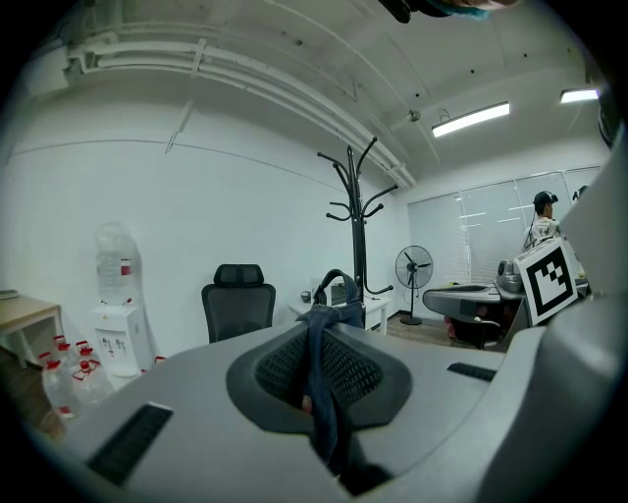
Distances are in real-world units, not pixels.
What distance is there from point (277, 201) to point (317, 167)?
2.766 feet

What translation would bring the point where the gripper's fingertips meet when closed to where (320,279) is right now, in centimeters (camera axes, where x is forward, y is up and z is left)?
(117.5, -20.3, -5.5)

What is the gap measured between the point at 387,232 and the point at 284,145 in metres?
2.35

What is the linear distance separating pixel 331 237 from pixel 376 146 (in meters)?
1.51

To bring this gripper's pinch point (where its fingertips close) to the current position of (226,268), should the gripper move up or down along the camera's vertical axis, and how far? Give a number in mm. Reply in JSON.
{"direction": "down", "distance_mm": 86}

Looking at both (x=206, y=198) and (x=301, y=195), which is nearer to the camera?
(x=206, y=198)

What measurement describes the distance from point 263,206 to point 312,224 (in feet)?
1.95

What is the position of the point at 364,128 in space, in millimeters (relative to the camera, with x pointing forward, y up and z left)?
(1527, 1559, -655)

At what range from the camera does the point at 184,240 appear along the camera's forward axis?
93.6 centimetres

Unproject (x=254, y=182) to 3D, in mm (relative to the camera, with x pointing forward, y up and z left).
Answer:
(1315, 661, 568)

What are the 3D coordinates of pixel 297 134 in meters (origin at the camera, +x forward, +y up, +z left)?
(1.703, 1.570, 0.207)

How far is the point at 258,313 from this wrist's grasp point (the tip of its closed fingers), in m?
1.10

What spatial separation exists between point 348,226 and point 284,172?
3.744 feet

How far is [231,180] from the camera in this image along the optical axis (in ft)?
3.86

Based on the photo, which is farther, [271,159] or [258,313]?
[271,159]

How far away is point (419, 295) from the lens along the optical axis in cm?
256.7

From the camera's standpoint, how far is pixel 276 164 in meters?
1.47

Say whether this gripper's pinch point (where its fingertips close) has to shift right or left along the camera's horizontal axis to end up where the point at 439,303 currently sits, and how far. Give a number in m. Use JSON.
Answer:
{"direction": "right", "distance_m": 0.153}

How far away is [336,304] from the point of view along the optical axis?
3.894 feet

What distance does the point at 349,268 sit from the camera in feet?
6.74

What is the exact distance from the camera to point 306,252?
1628mm

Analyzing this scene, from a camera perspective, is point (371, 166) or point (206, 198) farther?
point (371, 166)

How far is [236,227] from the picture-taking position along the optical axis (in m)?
1.20

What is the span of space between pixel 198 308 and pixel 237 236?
2.233ft

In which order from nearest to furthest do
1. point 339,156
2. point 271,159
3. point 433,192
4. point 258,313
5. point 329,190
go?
point 258,313 → point 271,159 → point 329,190 → point 339,156 → point 433,192

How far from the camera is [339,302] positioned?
1.21 m

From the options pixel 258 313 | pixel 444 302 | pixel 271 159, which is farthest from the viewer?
pixel 271 159
